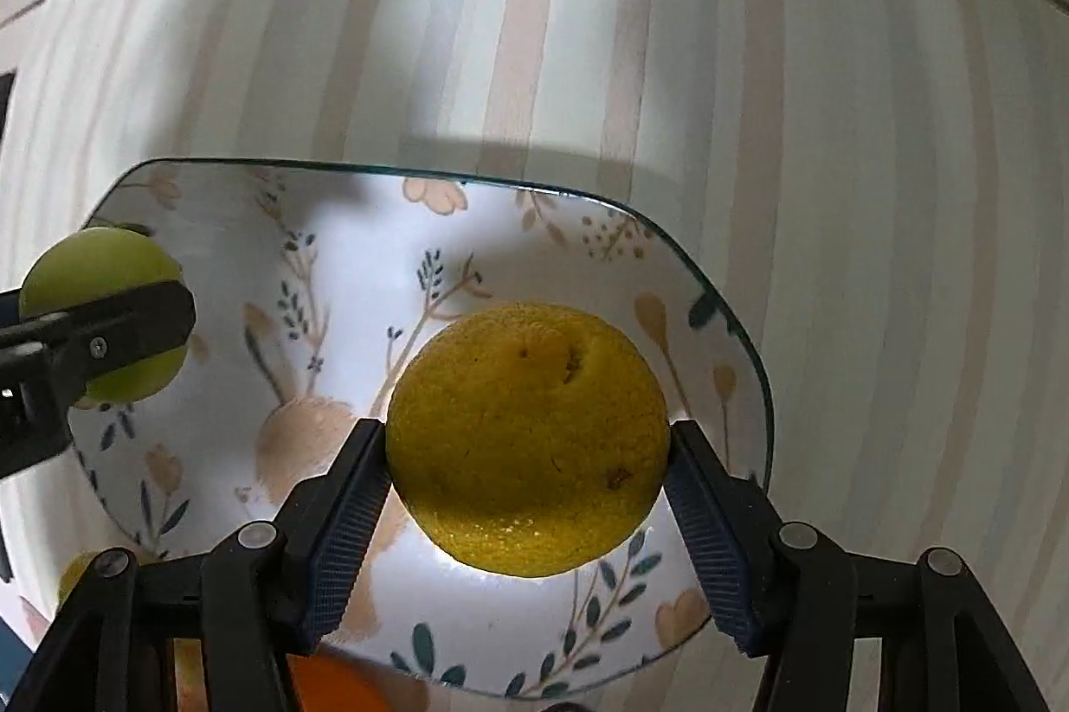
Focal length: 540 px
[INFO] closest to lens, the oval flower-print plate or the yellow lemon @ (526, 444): yellow lemon
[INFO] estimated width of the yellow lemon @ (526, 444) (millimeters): 53
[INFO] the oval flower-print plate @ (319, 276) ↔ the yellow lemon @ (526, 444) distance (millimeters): 109
